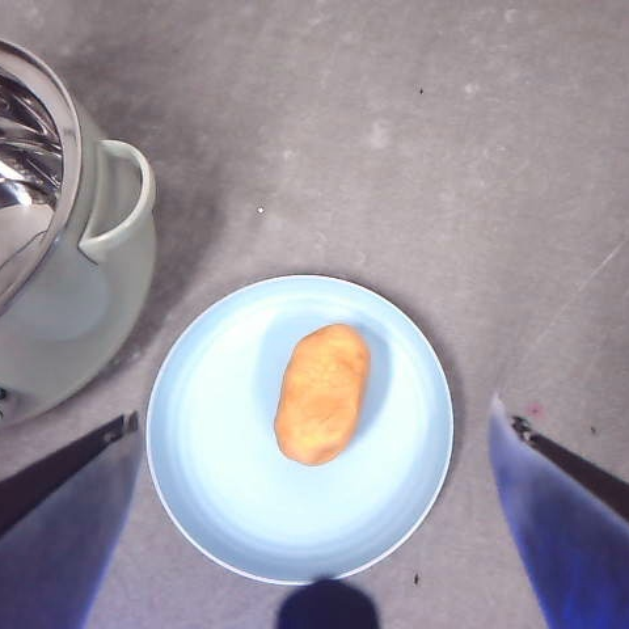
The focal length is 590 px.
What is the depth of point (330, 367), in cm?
35.9
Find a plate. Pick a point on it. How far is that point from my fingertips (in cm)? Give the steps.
Where the fingertips would meet: pixel (317, 426), depth ≈ 13.4 cm
Plate: pixel (279, 520), depth ≈ 38.3 cm
Forward = object depth - fingertip depth = 38.3 - 13.4 = 24.9 cm
Right of the fingertips ≈ -2.5 cm
Down from the fingertips ≈ 10.9 cm
Total distance = sqrt(forward^2 + right^2 + down^2) = sqrt(24.9^2 + (-2.5)^2 + 10.9^2) = 27.3 cm
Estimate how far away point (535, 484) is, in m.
0.109
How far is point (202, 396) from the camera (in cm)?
41.2
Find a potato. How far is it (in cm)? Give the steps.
Position in the image: (324, 383)
Opposite edges: (305, 463), (338, 324)
Size in the image = sqrt((338 - 305)^2 + (463 - 324)^2) = 143 px
True size ≈ 8.8 cm
Distance = focal length * true size / size in the image = 590 * 8.8 / 143 = 36.3 cm
